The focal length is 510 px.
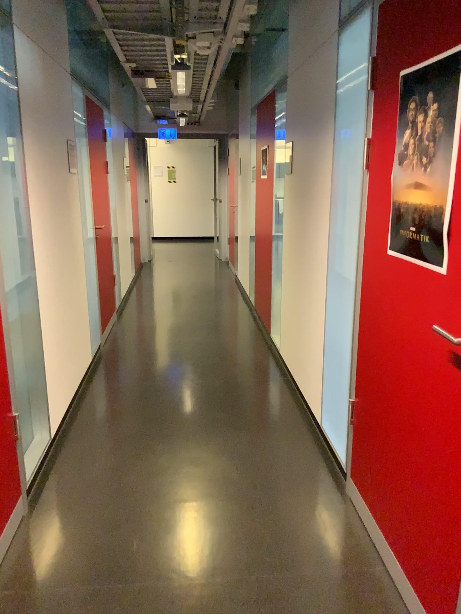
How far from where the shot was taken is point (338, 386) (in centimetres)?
254

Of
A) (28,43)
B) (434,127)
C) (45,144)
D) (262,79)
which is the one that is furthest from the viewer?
(262,79)

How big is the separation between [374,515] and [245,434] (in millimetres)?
1057

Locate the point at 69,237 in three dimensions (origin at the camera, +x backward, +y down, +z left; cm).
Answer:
(-325, -40, 102)

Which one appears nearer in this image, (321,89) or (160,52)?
(321,89)

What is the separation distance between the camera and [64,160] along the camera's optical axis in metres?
3.04

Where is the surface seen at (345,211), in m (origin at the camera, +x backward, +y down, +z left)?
(-2.41, -0.42, -0.55)

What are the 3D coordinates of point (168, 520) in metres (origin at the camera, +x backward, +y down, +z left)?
(-2.24, 0.97, 0.27)

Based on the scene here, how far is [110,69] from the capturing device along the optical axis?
406 centimetres

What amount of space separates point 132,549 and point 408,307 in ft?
4.73

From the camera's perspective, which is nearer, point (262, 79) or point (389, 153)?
point (389, 153)

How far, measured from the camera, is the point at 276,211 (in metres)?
4.43

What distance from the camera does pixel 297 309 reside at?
3447mm

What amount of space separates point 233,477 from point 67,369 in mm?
1235

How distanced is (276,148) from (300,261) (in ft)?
4.36

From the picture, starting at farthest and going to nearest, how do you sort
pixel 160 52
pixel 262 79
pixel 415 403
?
1. pixel 262 79
2. pixel 160 52
3. pixel 415 403

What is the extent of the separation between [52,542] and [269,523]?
2.97ft

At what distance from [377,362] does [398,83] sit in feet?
3.40

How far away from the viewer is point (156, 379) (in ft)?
12.4

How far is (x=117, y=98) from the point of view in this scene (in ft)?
14.7

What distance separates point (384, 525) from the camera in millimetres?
1981

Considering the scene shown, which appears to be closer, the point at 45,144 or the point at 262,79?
the point at 45,144

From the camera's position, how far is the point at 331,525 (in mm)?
2207
